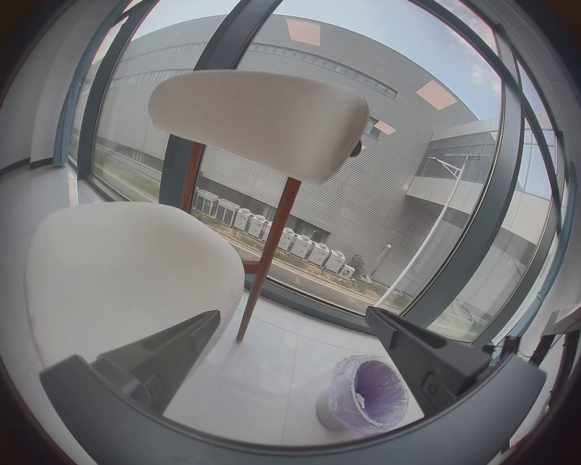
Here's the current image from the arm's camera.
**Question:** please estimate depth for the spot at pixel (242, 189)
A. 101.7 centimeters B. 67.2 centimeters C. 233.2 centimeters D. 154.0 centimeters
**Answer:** B

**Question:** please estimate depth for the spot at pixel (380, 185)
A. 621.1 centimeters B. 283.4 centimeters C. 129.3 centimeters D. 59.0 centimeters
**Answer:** D

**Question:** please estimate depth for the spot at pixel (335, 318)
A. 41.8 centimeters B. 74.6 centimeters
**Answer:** B

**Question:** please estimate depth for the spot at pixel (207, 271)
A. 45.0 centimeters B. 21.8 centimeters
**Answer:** B

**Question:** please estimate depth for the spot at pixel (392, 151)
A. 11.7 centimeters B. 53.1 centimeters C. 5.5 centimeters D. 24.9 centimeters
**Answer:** B

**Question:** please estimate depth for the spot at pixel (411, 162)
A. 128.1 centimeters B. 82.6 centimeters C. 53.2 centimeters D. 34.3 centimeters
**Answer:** C

